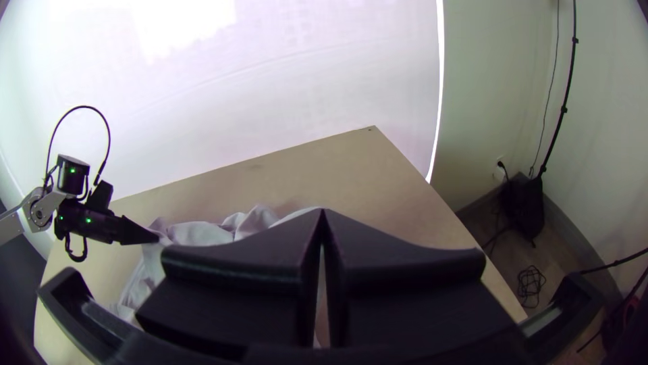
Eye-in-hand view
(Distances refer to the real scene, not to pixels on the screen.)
For the log: distance between the spot at (248, 85) and the spot at (381, 107)? Roughly is fine. -> The distance from the spot at (248, 85) to the spot at (381, 107) is 14in.
How far into the scene is the spot at (244, 27), counting from the camera? Roughly is fine. -> From the lens, the spot at (244, 27) is about 17in away.
Is the distance from the camera to the spot at (473, 214) greater than the distance to the spot at (337, 30)? Answer yes or no. -> Yes
What is the distance between the camera and the spot at (248, 85)? Roughly is fine. -> The z-distance from the camera to the spot at (248, 85) is 19in.
Looking at this photo, what's the depth of the spot at (381, 107)? Roughly is fine. -> The spot at (381, 107) sits 24in from the camera.
Quick check: how far is the spot at (244, 27) from the spot at (473, 214)? Roughly is fine. -> The 3D distance between the spot at (244, 27) and the spot at (473, 214) comes to 59in.
How far does the spot at (482, 44) lie from the point of view of this shot? Roughly is fine. -> From the viewpoint of this photo, the spot at (482, 44) is 23in away.
The spot at (494, 19) to the spot at (482, 44), how far? Roughly is fine. -> From the spot at (494, 19) to the spot at (482, 44) it is 5in.
